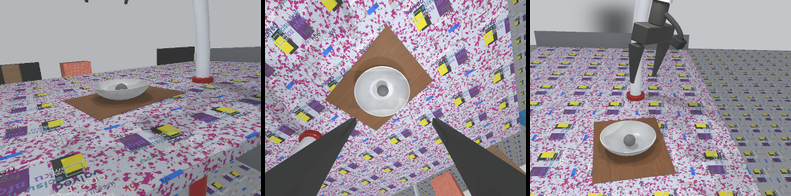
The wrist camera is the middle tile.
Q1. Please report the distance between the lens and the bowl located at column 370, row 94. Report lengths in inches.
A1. ~16.5 in

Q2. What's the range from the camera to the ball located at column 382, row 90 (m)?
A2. ~0.375 m

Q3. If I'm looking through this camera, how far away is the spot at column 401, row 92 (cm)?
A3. ~42.1 cm

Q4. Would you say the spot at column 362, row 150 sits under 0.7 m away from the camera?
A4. yes

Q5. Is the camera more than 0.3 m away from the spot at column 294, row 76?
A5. yes

